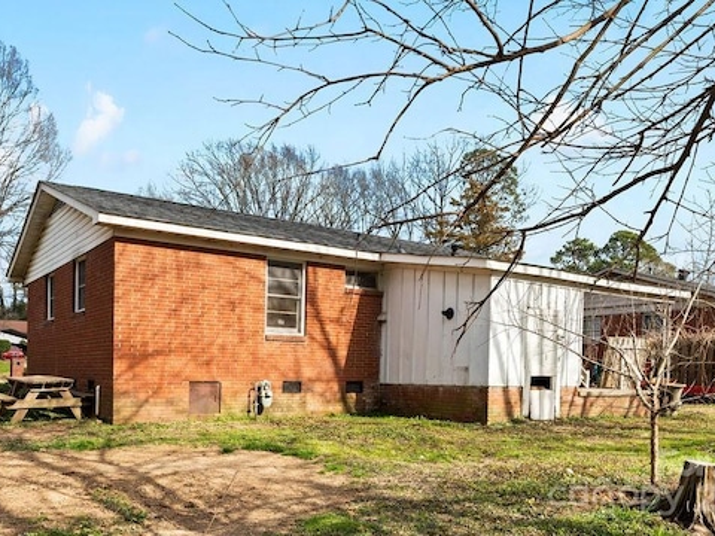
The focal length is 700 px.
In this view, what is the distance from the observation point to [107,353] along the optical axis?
38.4 feet

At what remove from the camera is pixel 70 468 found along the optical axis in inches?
303

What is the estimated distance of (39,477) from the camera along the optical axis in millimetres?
7159

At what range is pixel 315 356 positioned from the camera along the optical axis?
13948mm

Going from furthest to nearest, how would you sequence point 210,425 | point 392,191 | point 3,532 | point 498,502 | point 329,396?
1. point 392,191
2. point 329,396
3. point 210,425
4. point 498,502
5. point 3,532

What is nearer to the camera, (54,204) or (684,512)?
(684,512)

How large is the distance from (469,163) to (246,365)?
11.0 metres

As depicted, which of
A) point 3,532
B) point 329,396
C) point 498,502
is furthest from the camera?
point 329,396

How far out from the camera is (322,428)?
11.5 metres

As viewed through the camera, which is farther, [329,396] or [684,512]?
[329,396]

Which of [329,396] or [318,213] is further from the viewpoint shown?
[318,213]

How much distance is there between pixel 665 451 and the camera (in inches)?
382

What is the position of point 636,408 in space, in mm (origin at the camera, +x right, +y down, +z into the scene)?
(6358, 3209, 16143)

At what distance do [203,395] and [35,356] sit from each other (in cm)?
721

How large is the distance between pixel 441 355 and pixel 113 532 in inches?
365

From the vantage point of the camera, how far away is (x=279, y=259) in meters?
13.7

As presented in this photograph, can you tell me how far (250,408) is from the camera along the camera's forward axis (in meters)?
12.9

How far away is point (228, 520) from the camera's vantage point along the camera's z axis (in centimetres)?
568

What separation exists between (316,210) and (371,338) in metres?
23.3

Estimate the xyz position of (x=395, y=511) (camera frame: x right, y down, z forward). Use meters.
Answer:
(0.31, 2.03, 5.84)

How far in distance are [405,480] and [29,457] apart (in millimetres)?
4541

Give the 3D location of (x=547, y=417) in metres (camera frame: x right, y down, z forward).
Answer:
(3.80, 3.00, 14.13)

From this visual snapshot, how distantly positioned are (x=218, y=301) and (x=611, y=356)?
925 centimetres
